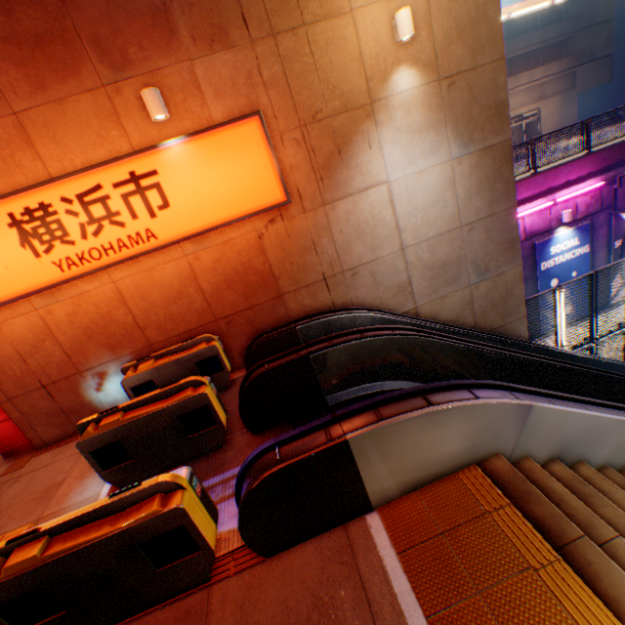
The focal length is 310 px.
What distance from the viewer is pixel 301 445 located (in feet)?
10.3

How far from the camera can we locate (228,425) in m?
5.47

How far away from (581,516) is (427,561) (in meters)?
1.52

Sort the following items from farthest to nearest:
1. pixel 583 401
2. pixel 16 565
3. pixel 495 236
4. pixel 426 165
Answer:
pixel 495 236, pixel 426 165, pixel 583 401, pixel 16 565

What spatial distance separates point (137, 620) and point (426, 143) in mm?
8567

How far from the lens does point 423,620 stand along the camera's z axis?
2426 mm

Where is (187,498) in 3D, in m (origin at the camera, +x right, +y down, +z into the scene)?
(-1.20, 1.79, 3.00)

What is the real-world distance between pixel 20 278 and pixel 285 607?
668 centimetres

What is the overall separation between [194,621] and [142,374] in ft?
14.2

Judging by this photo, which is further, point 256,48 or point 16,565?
point 256,48

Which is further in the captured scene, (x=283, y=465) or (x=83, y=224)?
(x=83, y=224)

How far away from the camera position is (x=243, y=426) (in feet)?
17.4

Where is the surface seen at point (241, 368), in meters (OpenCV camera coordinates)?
(-1.66, 1.31, 7.31)

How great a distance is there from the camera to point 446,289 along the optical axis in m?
7.79

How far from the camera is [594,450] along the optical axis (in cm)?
381

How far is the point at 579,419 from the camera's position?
358 cm

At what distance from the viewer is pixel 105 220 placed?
5.68m

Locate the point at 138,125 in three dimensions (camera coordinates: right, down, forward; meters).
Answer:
(-3.07, -3.30, 5.51)

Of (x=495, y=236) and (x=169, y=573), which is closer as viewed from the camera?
(x=169, y=573)

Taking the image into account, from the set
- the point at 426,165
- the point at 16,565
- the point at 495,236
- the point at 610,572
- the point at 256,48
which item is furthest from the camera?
the point at 495,236

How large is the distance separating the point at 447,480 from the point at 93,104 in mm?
7674

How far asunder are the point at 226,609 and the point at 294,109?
728cm

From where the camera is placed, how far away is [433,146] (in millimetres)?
6656
